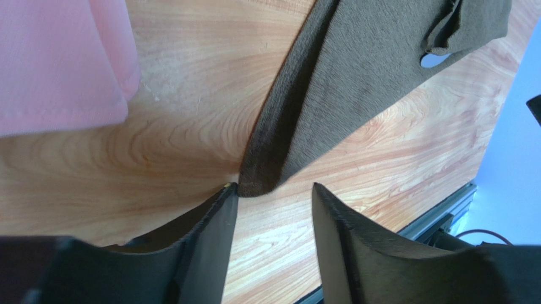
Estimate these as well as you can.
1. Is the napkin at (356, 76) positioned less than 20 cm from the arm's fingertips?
yes
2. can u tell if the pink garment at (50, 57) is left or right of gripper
left
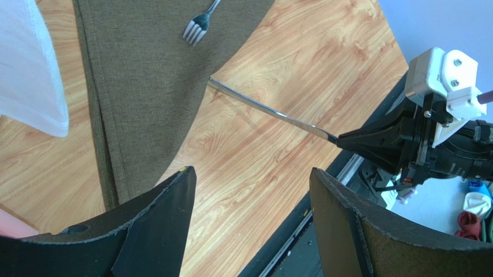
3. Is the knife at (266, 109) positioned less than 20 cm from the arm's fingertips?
no
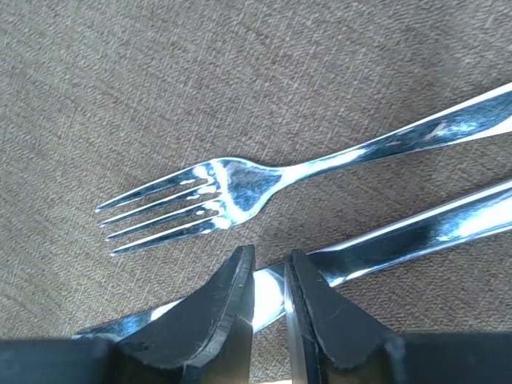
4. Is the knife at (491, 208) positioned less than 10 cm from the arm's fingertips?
yes
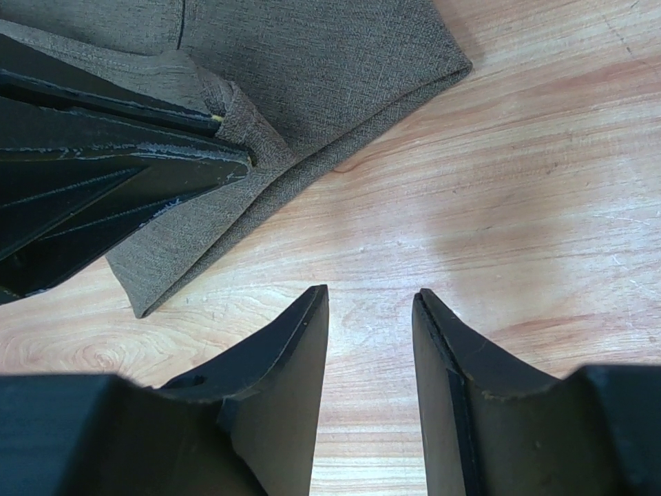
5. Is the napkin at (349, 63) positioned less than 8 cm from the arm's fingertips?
no
